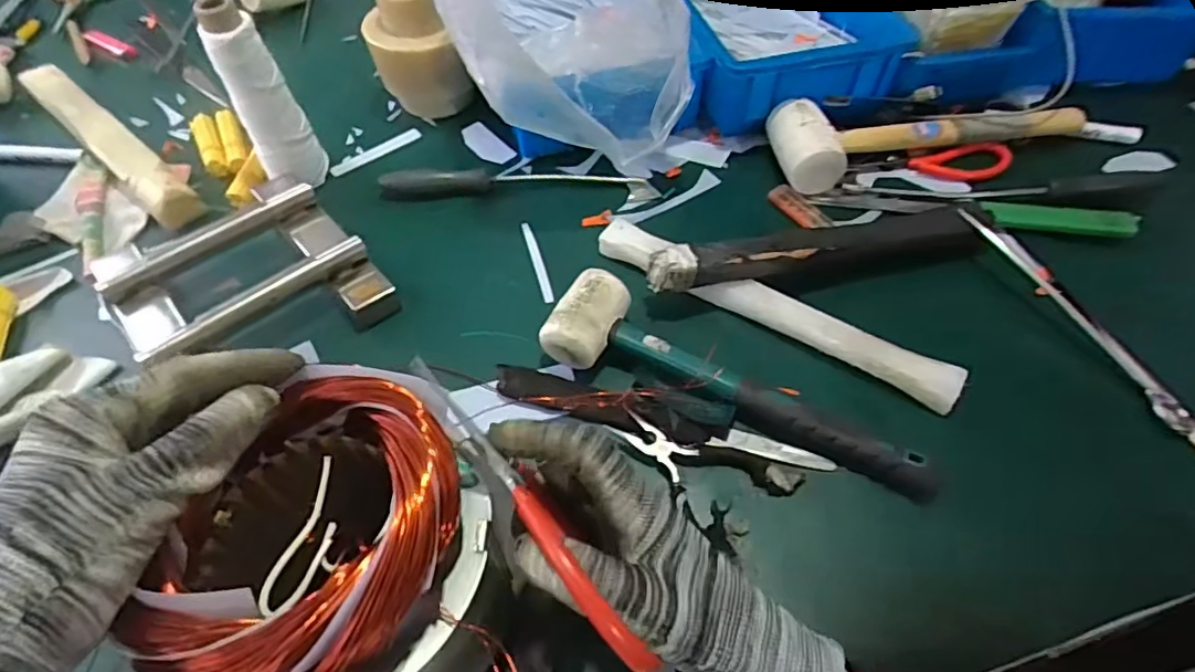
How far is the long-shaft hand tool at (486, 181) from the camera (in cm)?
61.9
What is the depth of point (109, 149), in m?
0.622
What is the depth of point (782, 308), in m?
0.498
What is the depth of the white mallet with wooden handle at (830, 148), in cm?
61.9
